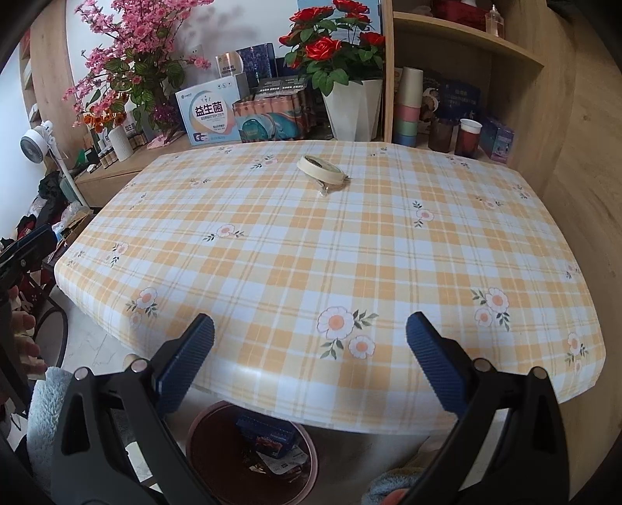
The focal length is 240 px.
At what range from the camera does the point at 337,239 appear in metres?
0.332

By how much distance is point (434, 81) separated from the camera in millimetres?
528

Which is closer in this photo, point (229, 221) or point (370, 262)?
point (370, 262)

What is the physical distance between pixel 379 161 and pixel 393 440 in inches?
28.59

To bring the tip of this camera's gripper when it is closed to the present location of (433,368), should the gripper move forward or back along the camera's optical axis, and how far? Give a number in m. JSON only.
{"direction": "back", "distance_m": 0.051}

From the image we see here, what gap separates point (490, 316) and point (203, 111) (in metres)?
0.934

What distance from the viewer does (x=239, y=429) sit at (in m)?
0.445

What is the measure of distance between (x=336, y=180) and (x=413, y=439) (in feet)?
2.312

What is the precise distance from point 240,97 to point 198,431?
2.940ft

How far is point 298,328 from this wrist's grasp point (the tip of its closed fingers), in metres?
0.127

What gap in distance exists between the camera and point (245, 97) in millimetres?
641

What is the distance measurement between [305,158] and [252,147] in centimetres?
28.4

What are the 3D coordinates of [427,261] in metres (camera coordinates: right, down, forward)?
(0.154, 0.016, 0.290)

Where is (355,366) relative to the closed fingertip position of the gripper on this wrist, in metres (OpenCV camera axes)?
(0.042, 0.078, 0.082)

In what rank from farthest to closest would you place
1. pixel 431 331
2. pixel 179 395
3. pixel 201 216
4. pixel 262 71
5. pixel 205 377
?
pixel 262 71, pixel 201 216, pixel 205 377, pixel 431 331, pixel 179 395

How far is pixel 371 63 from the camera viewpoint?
436 millimetres

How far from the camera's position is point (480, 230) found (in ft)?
1.050

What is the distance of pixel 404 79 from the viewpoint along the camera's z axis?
446 millimetres

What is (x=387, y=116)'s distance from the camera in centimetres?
50.0

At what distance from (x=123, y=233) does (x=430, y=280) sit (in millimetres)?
577

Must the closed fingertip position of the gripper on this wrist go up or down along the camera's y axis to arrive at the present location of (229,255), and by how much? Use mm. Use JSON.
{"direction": "up", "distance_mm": 28}

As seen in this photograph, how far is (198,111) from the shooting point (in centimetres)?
67.6

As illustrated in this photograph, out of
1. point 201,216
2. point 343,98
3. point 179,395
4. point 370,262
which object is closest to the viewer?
point 179,395

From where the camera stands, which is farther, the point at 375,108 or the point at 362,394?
the point at 375,108

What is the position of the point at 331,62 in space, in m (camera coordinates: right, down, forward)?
(0.047, -0.434, 0.431)

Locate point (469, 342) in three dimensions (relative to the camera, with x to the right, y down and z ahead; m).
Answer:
(0.174, 0.103, 0.207)

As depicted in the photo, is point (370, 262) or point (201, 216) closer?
point (370, 262)
